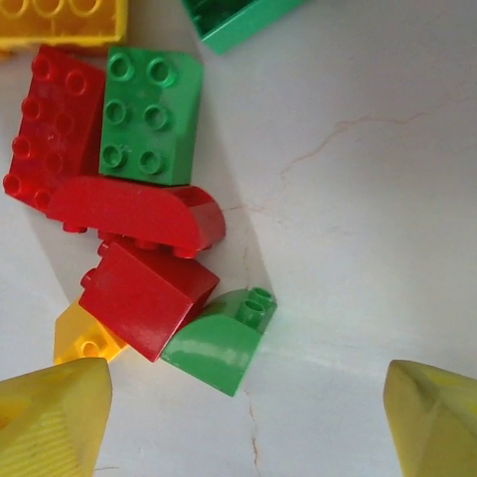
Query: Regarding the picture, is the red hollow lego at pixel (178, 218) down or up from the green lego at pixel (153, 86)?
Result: Down
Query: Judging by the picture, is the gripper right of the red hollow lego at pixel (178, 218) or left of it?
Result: Right
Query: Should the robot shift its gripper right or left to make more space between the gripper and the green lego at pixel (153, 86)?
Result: Right
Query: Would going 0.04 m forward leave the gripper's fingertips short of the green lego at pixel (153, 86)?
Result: Yes
